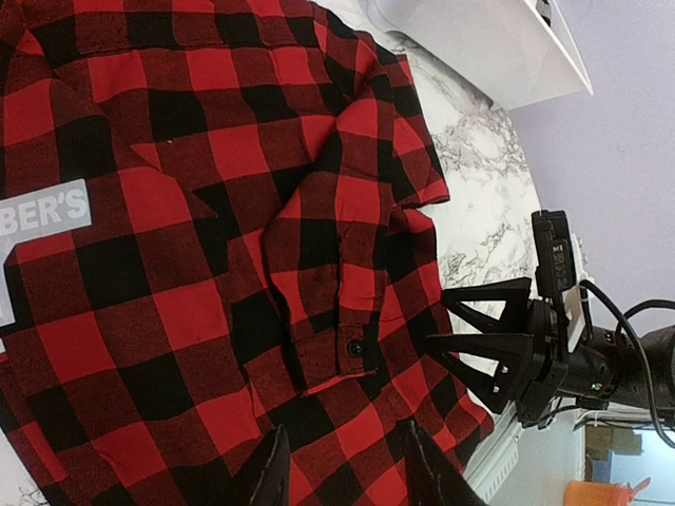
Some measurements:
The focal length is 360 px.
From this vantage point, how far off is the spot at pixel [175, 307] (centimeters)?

roughly 19.1 cm

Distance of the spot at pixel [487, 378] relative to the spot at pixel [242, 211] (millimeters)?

roughly 214 mm

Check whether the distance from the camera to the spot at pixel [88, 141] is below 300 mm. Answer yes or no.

yes

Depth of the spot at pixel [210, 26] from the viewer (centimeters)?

roughly 23.4 cm

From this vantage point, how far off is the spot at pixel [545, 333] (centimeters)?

roughly 21.7 cm

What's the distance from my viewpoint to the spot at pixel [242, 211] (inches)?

roughly 9.4 in

